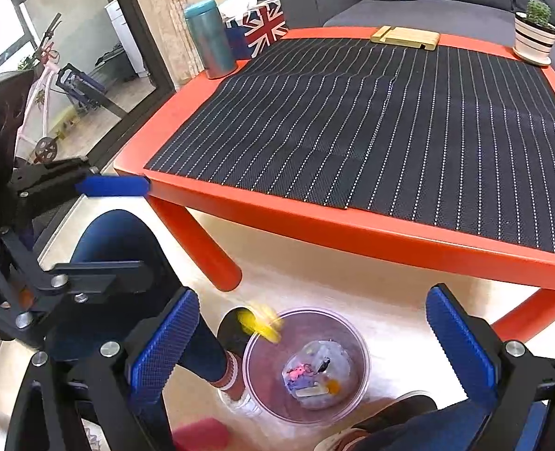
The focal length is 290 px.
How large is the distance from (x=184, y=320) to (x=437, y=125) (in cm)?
32.3

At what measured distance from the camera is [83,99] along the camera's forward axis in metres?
1.368

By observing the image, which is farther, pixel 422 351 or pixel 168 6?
pixel 168 6

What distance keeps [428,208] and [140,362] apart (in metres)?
0.239

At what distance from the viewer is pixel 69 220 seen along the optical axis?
4.226ft

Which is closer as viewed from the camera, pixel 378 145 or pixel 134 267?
pixel 134 267

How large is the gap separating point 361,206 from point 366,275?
49.7 centimetres

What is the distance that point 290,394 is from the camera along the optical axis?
0.547m

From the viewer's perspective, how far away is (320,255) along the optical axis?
770mm

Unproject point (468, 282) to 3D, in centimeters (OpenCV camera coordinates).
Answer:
(47.0, 15.0, 59.7)

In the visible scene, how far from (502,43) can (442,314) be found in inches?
30.79

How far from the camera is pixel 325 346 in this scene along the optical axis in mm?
593

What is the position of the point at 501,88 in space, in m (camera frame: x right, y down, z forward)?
(0.330, -0.204, 0.297)

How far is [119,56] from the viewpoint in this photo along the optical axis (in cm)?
207.7

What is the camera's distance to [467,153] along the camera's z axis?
9.81 inches

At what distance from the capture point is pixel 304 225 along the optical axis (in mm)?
271

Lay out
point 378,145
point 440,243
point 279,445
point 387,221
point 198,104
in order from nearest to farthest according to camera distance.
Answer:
point 440,243, point 387,221, point 378,145, point 198,104, point 279,445

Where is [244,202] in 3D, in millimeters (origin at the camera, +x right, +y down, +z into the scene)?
(-34, -23, 291)

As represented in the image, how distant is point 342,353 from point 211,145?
48.8 cm

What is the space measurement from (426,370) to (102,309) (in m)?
0.621

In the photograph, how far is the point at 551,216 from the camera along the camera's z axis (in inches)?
7.03

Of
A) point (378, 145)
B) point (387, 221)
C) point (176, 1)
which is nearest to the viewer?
point (387, 221)
